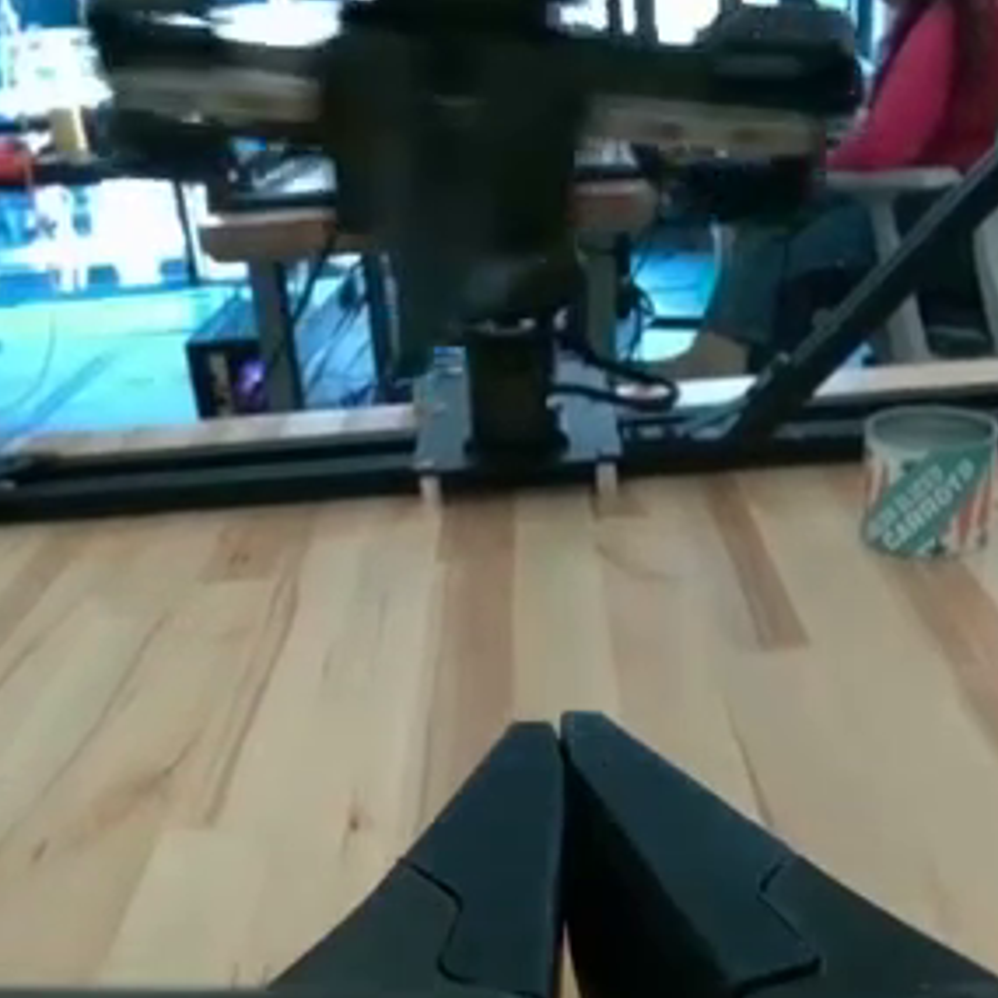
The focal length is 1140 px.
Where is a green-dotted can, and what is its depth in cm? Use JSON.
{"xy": [929, 446], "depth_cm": 55.6}
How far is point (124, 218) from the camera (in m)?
3.81
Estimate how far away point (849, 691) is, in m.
0.47
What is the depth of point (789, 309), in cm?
207.9
